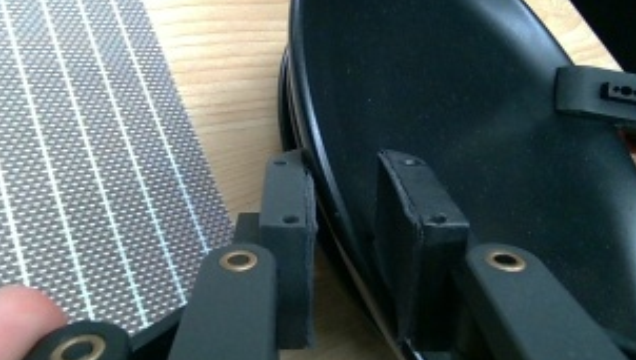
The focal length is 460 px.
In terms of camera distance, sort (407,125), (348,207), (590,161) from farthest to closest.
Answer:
(590,161)
(407,125)
(348,207)

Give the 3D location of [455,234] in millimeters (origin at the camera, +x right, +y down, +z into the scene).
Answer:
(22, 9, 75)

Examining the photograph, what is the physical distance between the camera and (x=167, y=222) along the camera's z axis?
145mm

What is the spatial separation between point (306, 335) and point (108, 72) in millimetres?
124

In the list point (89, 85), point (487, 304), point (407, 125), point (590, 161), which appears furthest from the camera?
point (590, 161)

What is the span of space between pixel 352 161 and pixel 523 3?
0.151m

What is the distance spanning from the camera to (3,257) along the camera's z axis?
0.117 metres

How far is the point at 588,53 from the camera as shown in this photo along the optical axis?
17.60 inches

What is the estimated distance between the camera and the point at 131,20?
0.570ft

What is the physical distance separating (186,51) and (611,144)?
204 millimetres

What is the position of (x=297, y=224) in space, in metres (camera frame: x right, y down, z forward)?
(-0.003, 0.007, 0.078)

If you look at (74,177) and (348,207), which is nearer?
(348,207)

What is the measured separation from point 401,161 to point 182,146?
0.091 metres

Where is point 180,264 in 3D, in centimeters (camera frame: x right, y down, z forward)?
(-4.3, 2.6, 14.1)

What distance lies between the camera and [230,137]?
0.173 meters

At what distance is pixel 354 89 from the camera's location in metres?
0.171

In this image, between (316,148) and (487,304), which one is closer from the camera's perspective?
(487,304)

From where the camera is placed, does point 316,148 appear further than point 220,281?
Yes

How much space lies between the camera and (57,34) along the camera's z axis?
15.4 cm

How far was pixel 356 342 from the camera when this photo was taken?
6.36 inches

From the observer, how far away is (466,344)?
0.237ft

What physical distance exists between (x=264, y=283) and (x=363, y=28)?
141mm

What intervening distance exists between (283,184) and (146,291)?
0.068 metres
